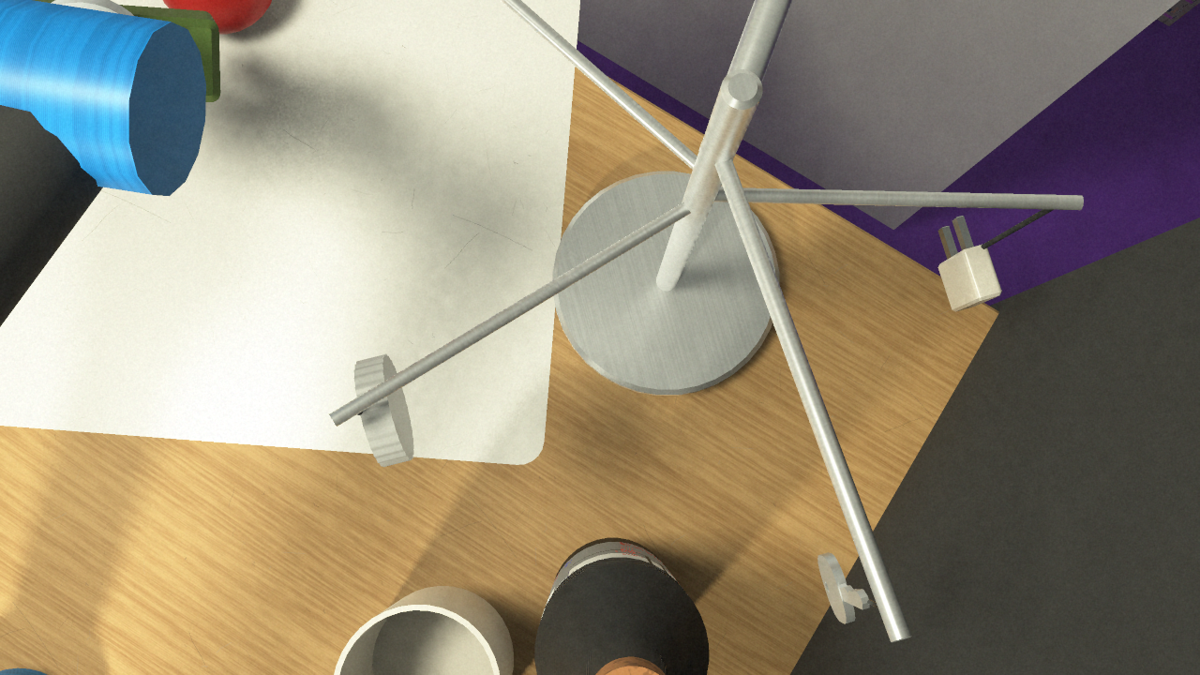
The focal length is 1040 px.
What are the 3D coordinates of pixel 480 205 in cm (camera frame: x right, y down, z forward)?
(-7.7, -8.5, 66.8)

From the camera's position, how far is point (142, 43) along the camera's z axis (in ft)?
1.15

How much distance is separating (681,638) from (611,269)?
27.9 centimetres

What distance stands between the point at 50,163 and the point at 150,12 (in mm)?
176

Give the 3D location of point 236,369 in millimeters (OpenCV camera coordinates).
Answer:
(-228, 20, 653)

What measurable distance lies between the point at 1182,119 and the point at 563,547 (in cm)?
132.8

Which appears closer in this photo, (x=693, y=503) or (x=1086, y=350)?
(x=1086, y=350)

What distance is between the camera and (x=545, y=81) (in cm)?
67.9

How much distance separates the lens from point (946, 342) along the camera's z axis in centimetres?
65.9

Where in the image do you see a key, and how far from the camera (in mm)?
(839,590), 370 mm

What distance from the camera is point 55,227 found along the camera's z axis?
360mm

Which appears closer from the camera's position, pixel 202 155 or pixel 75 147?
pixel 75 147

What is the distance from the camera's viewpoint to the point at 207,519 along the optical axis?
2.102ft

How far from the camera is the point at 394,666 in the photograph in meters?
0.63

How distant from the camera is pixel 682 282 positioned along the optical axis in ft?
2.13

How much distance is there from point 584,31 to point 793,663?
1.08 meters

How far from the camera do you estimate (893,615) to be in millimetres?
313

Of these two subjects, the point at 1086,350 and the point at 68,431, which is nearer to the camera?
the point at 1086,350
